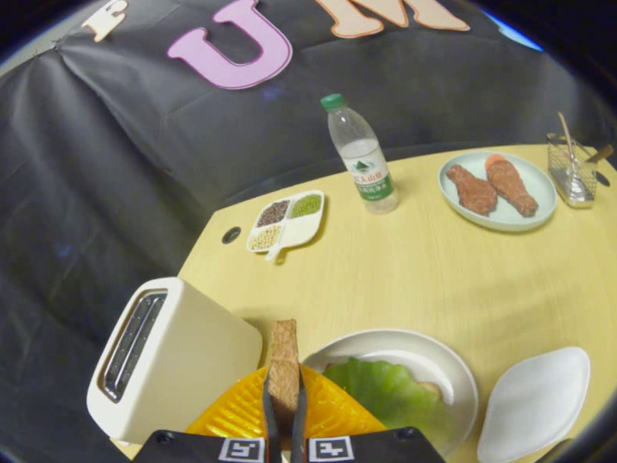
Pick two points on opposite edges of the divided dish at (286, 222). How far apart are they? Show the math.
Physical span ≈ 17.9 cm
Edges: (246, 245), (325, 203)
Apparent span = √((325 − 246)² + (245 − 203)²) = 89 px
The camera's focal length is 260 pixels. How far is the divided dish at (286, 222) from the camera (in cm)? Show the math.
Distance from the camera = focal length × physical span / apparent span = 260 × 17.9 / 89 = 52.3 cm
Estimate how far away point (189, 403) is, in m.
0.206
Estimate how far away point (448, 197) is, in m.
0.311
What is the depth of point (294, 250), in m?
0.443
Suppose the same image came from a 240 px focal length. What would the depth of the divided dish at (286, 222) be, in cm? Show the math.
Distance from the camera = focal length × physical span / apparent span = 240 × 17.9 / 89 = 48.3 cm
